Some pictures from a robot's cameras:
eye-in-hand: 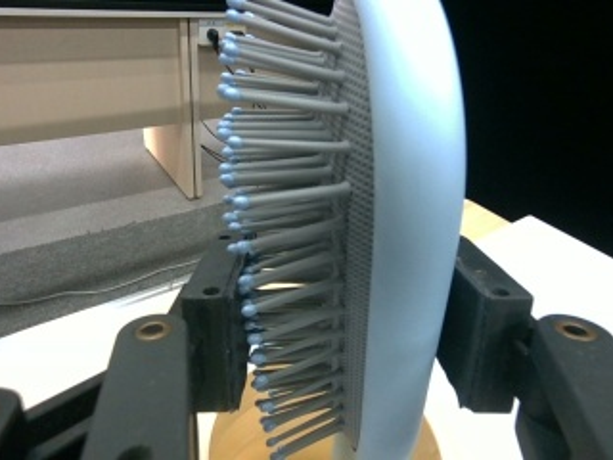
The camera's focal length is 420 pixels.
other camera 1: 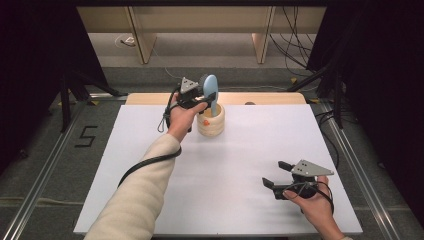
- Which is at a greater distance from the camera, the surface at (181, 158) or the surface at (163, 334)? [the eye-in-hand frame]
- the surface at (181, 158)
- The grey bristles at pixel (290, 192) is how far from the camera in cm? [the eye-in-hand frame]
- approx. 7.6 cm
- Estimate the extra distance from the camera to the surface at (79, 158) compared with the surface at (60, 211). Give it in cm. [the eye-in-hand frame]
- approx. 35.7 cm
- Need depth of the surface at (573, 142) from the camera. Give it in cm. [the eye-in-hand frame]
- approx. 92.5 cm
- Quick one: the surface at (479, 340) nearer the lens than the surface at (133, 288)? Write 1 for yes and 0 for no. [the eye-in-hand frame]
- 1
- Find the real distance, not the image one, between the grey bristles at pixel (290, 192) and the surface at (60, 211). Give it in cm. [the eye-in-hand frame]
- approx. 171.9 cm
